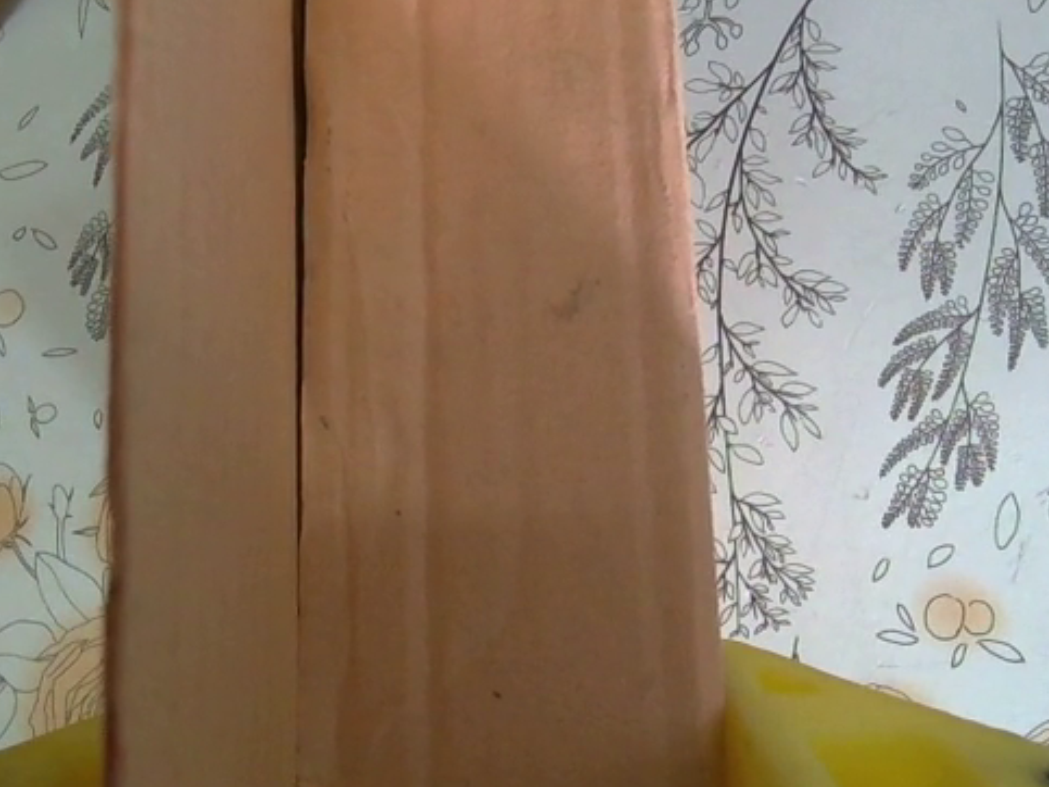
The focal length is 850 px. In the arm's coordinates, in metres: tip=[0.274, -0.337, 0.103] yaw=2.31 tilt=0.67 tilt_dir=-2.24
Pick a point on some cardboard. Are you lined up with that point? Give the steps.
Cardboard: pixel (509, 635)
Going straight down, the gripper lands at: (505, 691)
Offset right in the image ≈ 0.003 m
Offset up in the image ≈ 0.008 m
Image right, in the arm's axes = (cos(yaw), sin(yaw)) = (cos(2.31), sin(2.31)) = (-0.674, 0.739)
Image up, in the arm's axes = (-sin(yaw), cos(yaw)) = (-0.739, -0.674)
Move = offset right × image right + offset up × image up = 0.003 × (-0.674, 0.739) + 0.008 × (-0.739, -0.674) = (-0.008, -0.003) m
Goal = tip + move = (0.274, -0.337) + (-0.008, -0.003) = (0.266, -0.340) m
Distance to move = √((-0.008)² + (-0.003)²) = 0.009 m
Lined up (within 0.02 m)? 0.009 < 0.02, so yes
